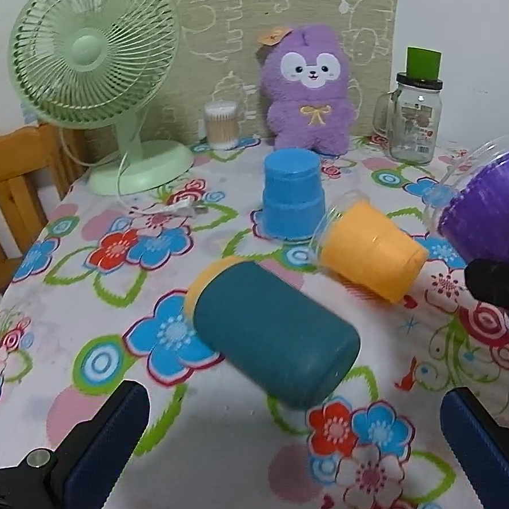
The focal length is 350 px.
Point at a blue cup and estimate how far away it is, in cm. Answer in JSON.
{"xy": [293, 192], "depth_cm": 31.4}
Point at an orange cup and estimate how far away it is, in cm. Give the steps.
Location: (357, 241)
Endpoints: (348, 280), (389, 218)
Size in the image = √((389 − 348)² + (280 − 218)²) = 74 px
Actual size ≈ 6.0 cm
Distance = focal length × actual size ÷ size in the image = 350 × 6.0 ÷ 74 = 28.4 cm
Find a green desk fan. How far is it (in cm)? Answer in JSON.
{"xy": [93, 43], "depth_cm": 26.7}
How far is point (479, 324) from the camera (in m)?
0.27
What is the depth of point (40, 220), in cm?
57.6
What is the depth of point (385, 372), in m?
0.24
